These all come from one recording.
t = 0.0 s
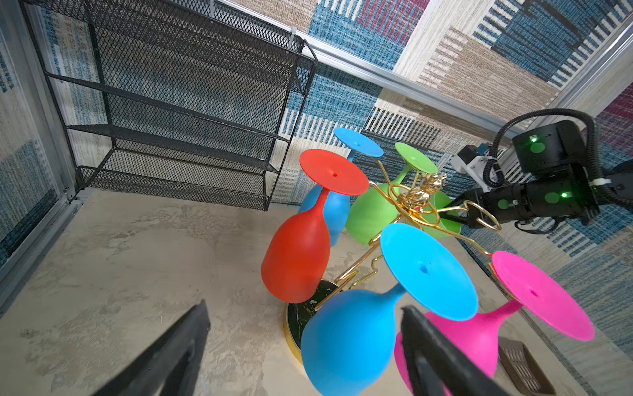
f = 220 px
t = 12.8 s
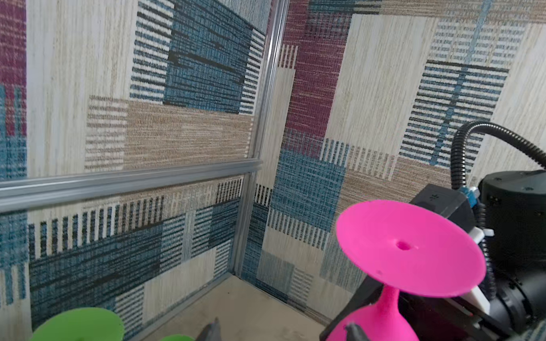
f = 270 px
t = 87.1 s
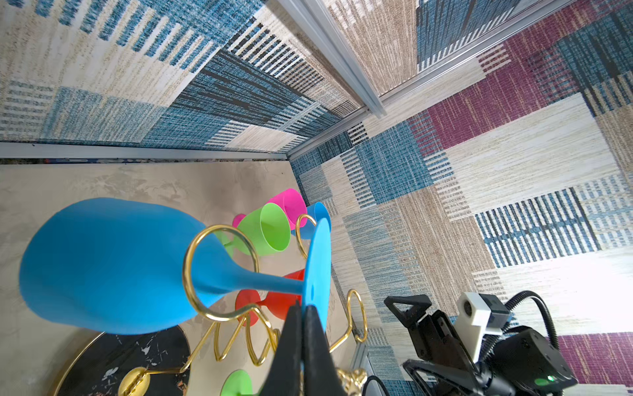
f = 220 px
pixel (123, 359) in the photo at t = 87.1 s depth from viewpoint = 28.7 centimetres
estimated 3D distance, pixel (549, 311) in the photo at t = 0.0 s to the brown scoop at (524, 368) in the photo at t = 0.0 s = 52.7 centimetres
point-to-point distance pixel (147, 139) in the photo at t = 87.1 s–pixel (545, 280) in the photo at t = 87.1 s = 103.5 centimetres
